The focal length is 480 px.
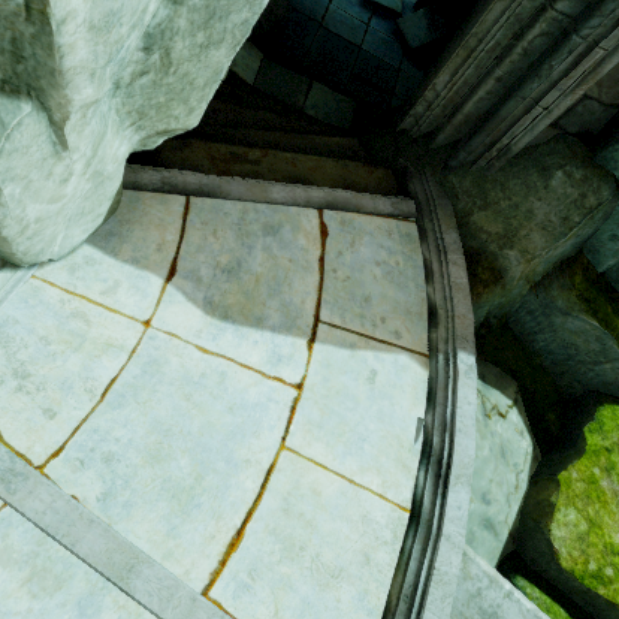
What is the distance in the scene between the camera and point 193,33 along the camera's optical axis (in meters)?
2.64

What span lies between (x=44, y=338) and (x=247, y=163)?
277 cm

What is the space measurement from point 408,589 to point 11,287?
389cm

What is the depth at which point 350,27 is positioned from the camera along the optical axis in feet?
27.7

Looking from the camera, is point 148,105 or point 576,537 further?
point 576,537

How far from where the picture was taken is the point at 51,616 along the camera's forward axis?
121 inches

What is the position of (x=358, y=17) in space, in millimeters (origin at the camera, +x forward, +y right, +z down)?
(8655, 900, -5491)

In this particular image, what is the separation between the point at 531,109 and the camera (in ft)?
15.7

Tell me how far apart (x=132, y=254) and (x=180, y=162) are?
1.29 m

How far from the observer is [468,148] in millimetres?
5356

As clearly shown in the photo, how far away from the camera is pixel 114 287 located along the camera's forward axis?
3.99 meters

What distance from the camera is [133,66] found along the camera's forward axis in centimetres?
272

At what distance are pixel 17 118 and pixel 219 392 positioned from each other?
249 cm

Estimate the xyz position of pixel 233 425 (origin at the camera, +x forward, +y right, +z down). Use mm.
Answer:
(3949, -623, 931)

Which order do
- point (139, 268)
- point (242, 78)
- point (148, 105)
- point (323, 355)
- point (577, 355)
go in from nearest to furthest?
point (148, 105), point (139, 268), point (323, 355), point (577, 355), point (242, 78)

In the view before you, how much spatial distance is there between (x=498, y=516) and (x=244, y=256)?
3.88 m

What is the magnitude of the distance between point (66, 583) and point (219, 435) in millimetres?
1342

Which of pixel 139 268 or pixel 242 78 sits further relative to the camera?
pixel 242 78

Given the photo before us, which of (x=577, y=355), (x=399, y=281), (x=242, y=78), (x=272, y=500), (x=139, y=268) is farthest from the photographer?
(x=242, y=78)

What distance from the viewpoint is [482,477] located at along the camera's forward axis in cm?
530

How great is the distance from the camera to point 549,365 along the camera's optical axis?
21.0ft

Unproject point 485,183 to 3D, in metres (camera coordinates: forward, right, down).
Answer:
(5.54, 2.03, -1.48)

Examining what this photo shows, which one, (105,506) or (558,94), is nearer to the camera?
(105,506)
